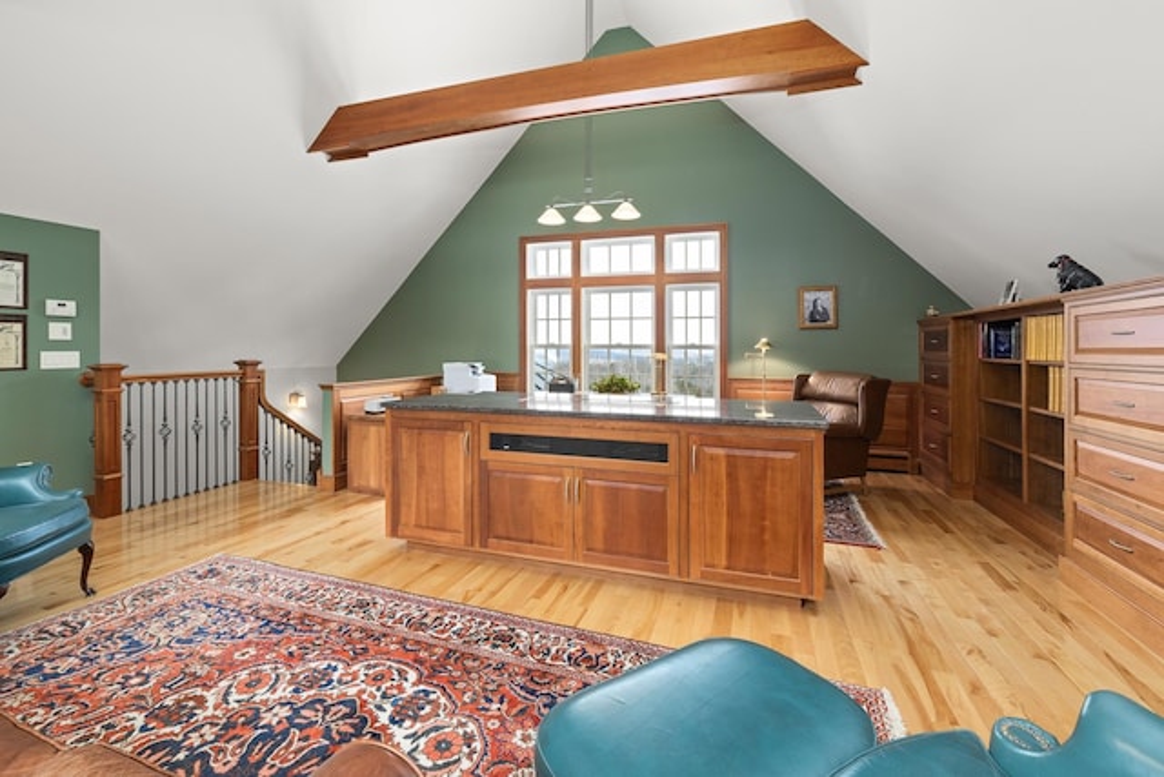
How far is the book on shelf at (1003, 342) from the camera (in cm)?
419.5
